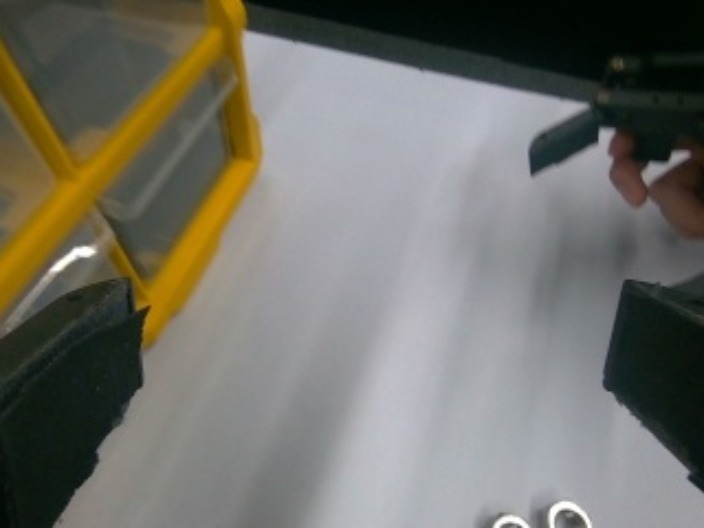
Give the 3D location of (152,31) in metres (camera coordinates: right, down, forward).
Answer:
(-0.088, -0.103, 0.207)

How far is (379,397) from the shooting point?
26.7 centimetres

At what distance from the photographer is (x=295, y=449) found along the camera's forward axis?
24.8 centimetres

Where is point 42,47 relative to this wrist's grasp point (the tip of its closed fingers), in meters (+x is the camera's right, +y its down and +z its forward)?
(-0.107, -0.080, 0.040)

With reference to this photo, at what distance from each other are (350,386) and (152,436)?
109mm

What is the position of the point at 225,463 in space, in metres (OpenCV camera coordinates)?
(-0.065, 0.102, 0.242)

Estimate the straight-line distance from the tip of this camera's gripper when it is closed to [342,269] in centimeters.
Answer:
19.9

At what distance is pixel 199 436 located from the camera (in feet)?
0.814

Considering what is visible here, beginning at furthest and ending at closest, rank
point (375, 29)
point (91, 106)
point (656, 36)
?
point (375, 29)
point (656, 36)
point (91, 106)

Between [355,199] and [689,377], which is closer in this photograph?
[689,377]

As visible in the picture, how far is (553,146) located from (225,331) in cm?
21.0

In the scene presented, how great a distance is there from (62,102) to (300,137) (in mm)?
223

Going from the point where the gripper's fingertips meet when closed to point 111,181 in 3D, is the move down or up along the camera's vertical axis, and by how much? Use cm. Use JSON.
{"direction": "up", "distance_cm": 4.3}

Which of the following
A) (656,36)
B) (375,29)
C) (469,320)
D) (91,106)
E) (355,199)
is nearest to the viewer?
(91,106)

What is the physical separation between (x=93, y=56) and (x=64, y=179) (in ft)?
0.159

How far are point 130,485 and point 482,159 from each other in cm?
32.0

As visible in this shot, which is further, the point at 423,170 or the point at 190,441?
the point at 423,170

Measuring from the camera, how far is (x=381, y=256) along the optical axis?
32.0cm

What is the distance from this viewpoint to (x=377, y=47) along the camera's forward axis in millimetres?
1494

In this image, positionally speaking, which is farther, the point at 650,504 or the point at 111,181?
the point at 650,504

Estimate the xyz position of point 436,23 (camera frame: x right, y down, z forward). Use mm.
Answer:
(245, -699, 1392)

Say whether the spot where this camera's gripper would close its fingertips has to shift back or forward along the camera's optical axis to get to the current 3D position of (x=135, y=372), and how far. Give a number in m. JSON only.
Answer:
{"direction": "back", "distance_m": 0.026}

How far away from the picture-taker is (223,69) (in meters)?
0.261

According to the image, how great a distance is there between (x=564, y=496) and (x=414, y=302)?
0.424ft

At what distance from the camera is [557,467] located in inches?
9.96

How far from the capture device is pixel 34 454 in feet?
0.195

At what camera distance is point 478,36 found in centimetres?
137.4
